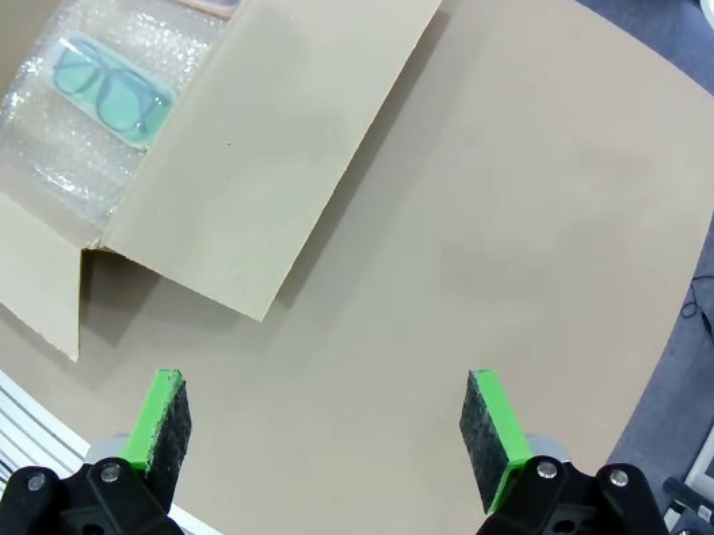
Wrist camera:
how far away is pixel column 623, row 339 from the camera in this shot Around 38.3 centimetres
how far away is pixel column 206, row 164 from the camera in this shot Around 31.8 centimetres
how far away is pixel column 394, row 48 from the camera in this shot Around 35.6 centimetres
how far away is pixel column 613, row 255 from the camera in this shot Around 38.7 centimetres
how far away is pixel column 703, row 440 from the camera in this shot Around 120.3 centimetres
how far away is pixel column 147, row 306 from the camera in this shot Around 39.5 centimetres
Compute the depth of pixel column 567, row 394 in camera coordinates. Around 38.2 centimetres
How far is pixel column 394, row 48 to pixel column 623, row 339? Around 31.1 centimetres
